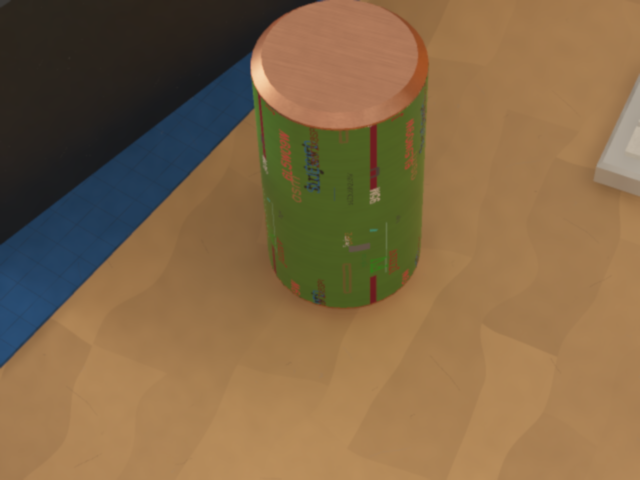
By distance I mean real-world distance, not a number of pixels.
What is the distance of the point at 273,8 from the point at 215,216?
4.57 inches

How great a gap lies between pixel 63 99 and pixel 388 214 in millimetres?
152

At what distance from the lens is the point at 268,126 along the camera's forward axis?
0.539 metres

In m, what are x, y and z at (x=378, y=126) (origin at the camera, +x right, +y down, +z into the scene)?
(0.021, -0.041, 0.523)

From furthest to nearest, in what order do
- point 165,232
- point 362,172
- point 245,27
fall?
point 245,27 → point 165,232 → point 362,172

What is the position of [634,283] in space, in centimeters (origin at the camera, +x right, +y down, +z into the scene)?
(13.4, 1.9, 61.8)

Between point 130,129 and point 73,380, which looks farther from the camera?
point 130,129

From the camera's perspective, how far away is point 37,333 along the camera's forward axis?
0.612 meters

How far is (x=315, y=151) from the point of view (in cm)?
53.1

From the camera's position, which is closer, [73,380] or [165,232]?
[73,380]

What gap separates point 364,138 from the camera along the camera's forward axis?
20.67 inches

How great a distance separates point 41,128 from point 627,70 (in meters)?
0.278

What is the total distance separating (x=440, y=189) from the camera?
65.3 centimetres

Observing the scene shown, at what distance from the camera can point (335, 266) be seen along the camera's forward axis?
58.6 centimetres

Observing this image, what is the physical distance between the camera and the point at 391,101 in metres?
0.522

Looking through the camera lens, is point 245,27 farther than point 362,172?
Yes

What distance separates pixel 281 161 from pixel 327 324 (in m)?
0.092

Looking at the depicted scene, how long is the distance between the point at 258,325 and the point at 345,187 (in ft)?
0.305

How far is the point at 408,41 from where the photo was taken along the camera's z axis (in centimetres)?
53.9

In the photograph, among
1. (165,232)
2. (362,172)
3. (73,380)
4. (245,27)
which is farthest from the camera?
(245,27)

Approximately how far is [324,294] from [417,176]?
69mm

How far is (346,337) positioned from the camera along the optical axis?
606mm

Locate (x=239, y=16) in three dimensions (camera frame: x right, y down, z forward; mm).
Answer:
(-38, -105, 681)
